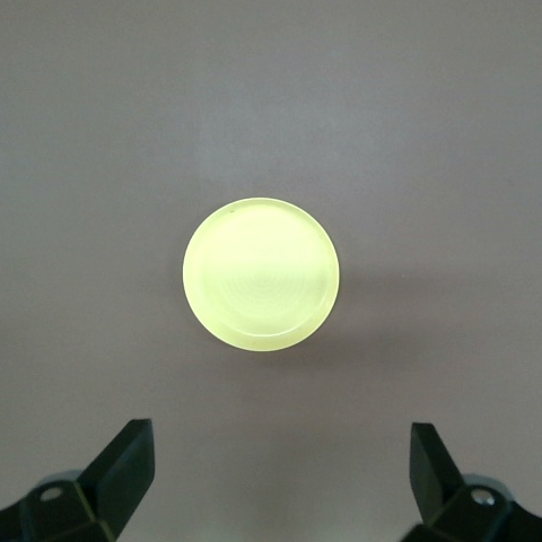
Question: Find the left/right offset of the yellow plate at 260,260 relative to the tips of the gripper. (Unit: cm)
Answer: left: 5.1 cm

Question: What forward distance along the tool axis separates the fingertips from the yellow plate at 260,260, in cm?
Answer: about 37.5 cm

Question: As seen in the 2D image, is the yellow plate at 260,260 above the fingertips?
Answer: yes

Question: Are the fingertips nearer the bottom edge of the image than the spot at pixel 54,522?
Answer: no

